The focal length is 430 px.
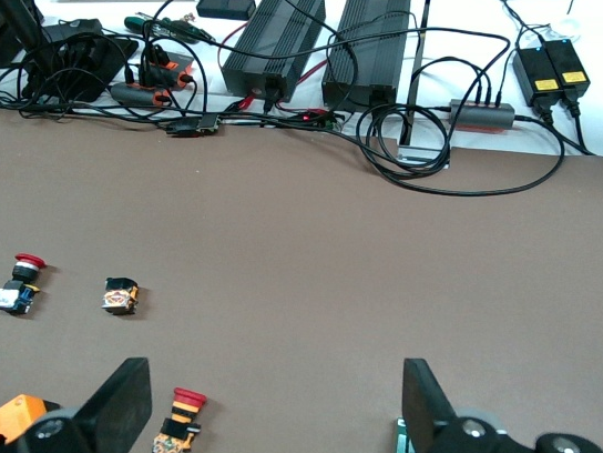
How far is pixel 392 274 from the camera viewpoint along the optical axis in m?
0.556

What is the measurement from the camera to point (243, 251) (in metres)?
0.604

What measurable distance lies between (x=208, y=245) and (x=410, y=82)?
44.4cm

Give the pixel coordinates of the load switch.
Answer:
(400, 438)

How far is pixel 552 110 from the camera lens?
2.186 feet

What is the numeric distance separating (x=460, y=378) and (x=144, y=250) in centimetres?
45.4

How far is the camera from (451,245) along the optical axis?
22.30 inches

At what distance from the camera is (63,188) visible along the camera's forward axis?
71.1 centimetres

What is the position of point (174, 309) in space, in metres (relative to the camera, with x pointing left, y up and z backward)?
(0.168, -0.109, -0.572)

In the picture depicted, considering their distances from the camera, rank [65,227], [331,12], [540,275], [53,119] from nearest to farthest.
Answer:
1. [540,275]
2. [65,227]
3. [53,119]
4. [331,12]

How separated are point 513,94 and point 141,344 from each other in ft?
2.238

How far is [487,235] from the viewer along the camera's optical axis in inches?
22.33

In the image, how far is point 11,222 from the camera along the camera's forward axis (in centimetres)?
68.7

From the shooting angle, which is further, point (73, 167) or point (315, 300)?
point (73, 167)

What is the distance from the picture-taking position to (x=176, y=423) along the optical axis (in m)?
0.470

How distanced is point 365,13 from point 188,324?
0.604 meters

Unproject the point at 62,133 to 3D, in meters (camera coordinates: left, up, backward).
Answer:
(0.430, 0.167, -0.780)

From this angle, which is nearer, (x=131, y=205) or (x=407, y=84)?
(x=131, y=205)
